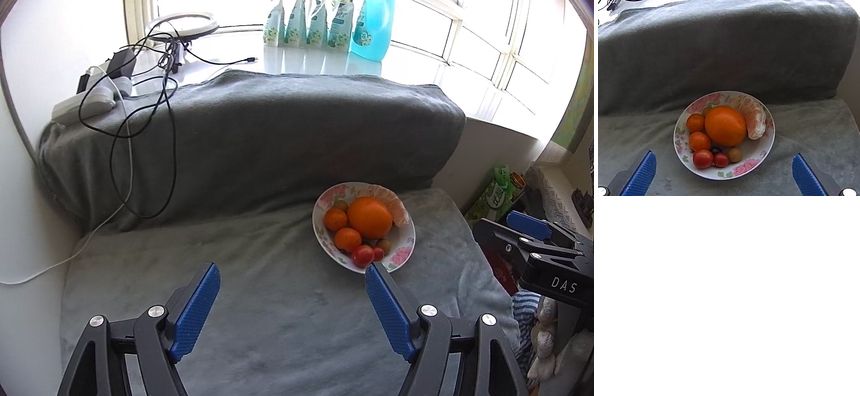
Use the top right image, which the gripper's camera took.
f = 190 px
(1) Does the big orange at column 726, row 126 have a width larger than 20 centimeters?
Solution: no
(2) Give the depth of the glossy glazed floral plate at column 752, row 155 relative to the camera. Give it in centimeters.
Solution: Its depth is about 30.4 centimeters.
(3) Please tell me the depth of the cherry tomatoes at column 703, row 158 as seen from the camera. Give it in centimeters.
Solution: About 28.7 centimeters from the camera.
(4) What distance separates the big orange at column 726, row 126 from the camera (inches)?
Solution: Maybe 11.8 inches.
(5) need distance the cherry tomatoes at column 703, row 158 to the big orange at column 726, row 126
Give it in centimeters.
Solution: The distance is about 6.2 centimeters.
